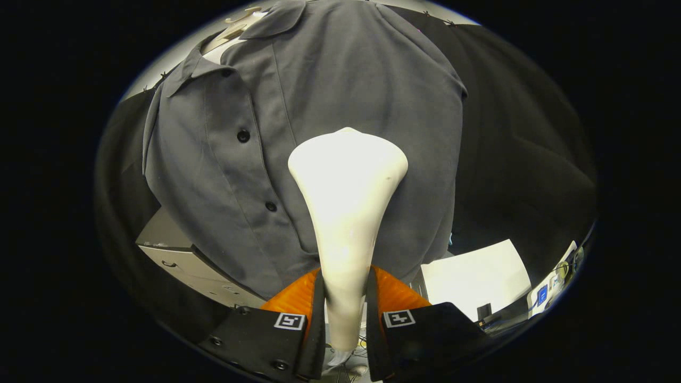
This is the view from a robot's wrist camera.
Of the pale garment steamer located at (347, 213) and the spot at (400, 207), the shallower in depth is the pale garment steamer located at (347, 213).
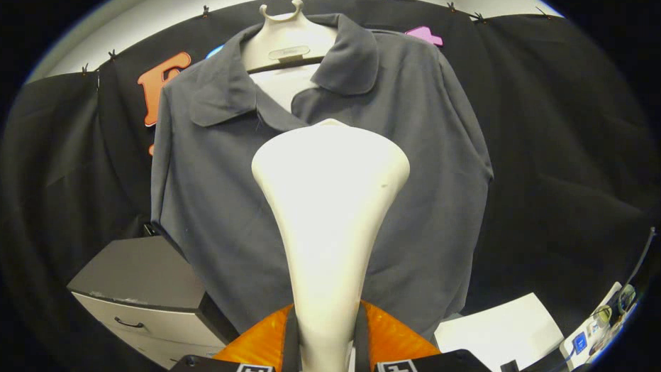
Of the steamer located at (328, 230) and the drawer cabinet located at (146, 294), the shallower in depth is the steamer.
